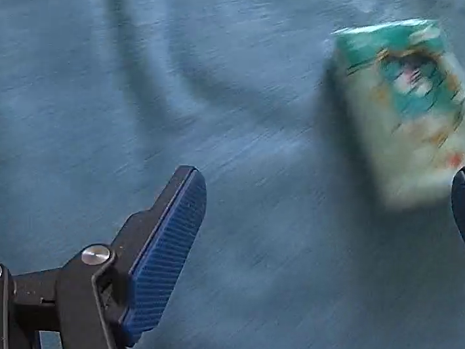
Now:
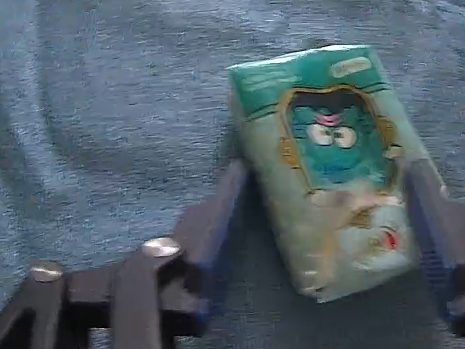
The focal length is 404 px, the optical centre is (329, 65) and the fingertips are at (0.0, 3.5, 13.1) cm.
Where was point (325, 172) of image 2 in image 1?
[407, 112]
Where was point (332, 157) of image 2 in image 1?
[413, 101]
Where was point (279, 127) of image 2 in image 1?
[374, 77]
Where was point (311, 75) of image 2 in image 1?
[398, 39]
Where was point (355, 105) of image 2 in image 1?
[430, 62]
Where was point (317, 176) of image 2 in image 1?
[401, 114]
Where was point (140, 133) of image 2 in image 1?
[259, 75]
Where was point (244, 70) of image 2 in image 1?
[347, 34]
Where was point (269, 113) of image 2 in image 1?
[366, 66]
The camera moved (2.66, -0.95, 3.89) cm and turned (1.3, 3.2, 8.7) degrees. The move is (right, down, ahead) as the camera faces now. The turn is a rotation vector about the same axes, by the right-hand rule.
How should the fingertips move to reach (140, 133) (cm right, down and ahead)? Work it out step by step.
Match in image 1: (259, 75)
Lens distortion: too large to triangulate
Estimated depth ~ 12.2 cm
Right of the camera ~ -6.3 cm
Down from the camera ~ 2.3 cm
From the fingertips = (right, down, depth) - fingertips = (-6.3, 2.3, 12.2) - (0.0, 3.5, 13.1) = (-6.3, -1.2, -0.9) cm
Would the fingertips close on that exact spot? no
